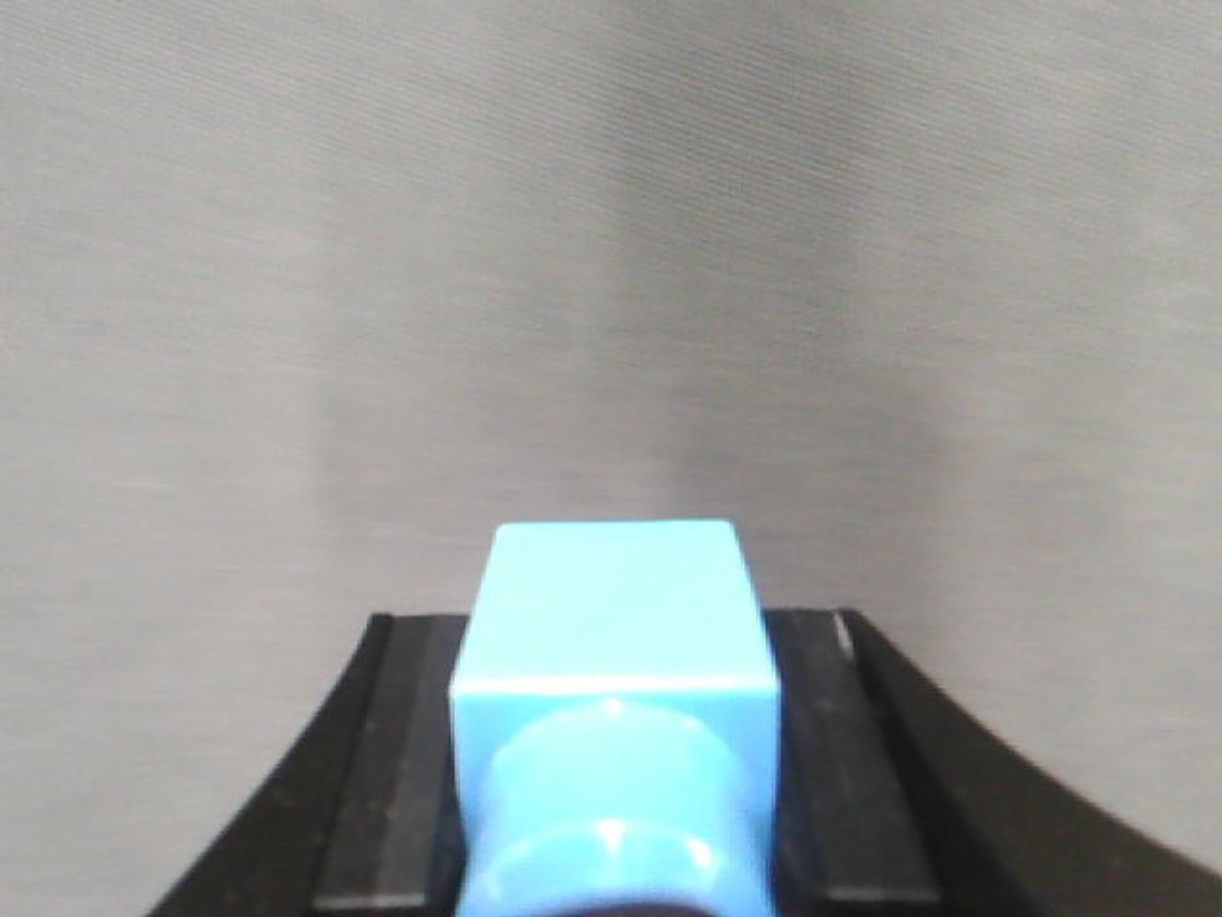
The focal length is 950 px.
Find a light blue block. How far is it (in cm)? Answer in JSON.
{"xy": [617, 686], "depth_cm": 8.2}
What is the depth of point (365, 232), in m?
0.214
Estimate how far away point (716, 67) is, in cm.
20.2
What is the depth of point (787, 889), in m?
0.080
